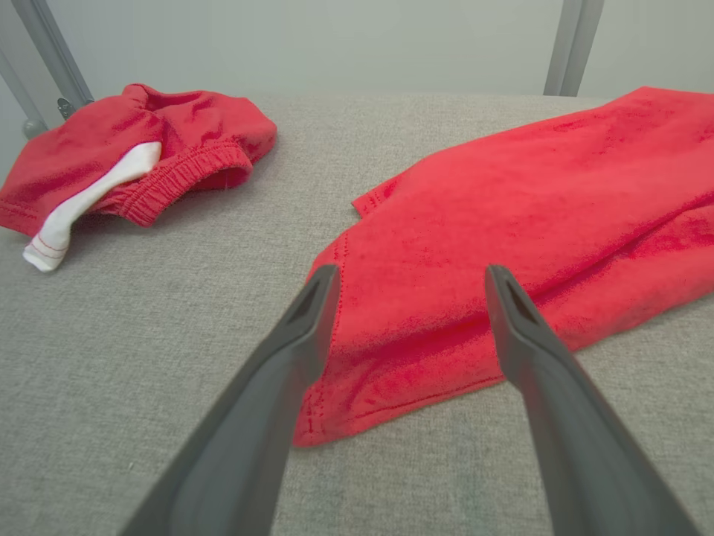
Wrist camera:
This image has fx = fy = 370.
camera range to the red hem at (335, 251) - 162mm
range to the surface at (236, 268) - 211mm
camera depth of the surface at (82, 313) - 203mm
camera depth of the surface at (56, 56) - 769mm
